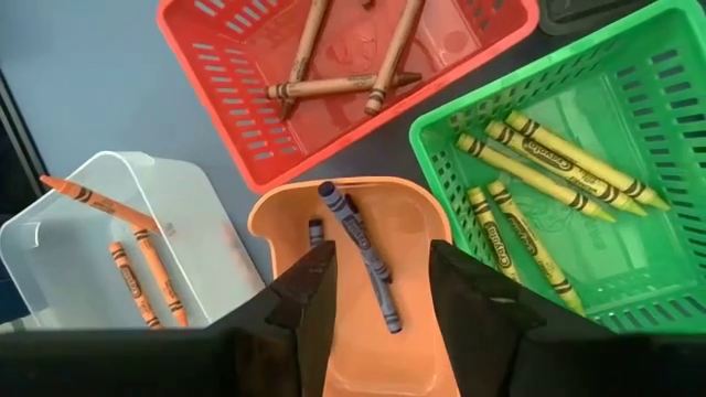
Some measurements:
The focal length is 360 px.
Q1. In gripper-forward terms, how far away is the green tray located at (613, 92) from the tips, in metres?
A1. 0.093

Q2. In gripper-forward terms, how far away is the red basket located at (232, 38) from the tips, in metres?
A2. 0.146

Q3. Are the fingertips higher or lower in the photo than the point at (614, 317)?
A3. higher

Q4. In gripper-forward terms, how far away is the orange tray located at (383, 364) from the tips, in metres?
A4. 0.084

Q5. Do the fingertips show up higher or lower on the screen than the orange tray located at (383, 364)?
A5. higher

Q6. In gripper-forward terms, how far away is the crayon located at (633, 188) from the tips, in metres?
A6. 0.074

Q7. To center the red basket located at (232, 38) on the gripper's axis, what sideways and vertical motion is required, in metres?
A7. left: 0.084 / up: 0.070

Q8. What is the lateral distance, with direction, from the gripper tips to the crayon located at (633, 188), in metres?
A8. right: 0.133

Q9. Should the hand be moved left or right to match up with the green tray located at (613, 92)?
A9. right

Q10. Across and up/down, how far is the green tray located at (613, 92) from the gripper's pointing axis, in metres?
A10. right: 0.125 / up: 0.042

